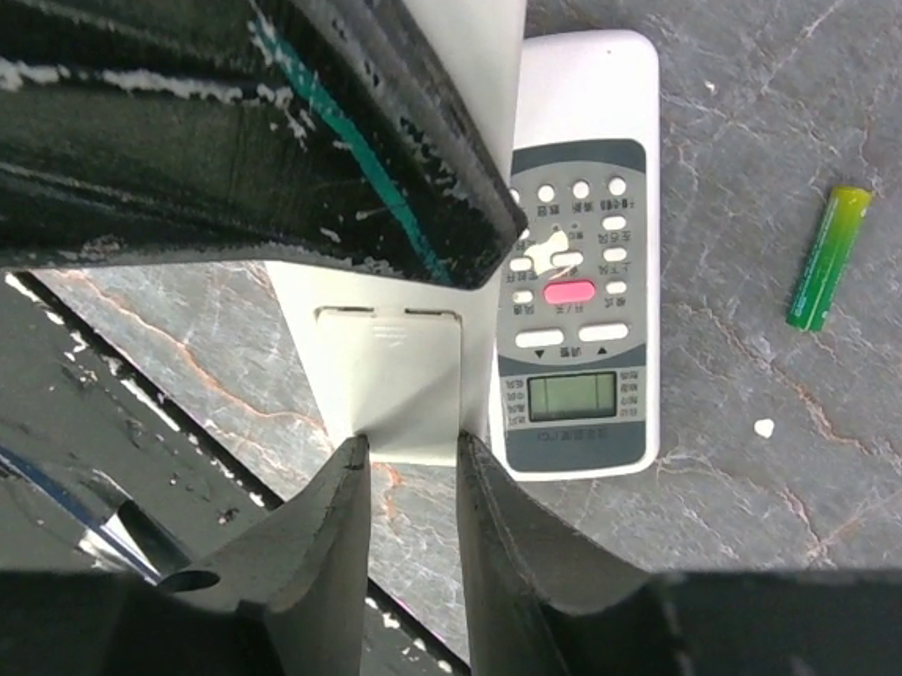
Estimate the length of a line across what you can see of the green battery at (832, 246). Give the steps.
Real size ≈ 4.2 cm
Edges: (803, 328), (853, 188)
Apparent size = √((853 − 803)² + (328 − 188)²) = 149 px
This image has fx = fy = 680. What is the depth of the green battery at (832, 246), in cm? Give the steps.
Distance = focal length × real size / apparent size = 680 × 4.2 / 149 = 19.2 cm
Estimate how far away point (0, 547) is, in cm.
27.3
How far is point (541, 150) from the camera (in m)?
0.186
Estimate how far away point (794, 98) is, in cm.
19.0
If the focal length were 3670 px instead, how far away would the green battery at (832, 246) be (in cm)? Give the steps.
Distance = focal length × real size / apparent size = 3670 × 4.2 / 149 = 103.4 cm
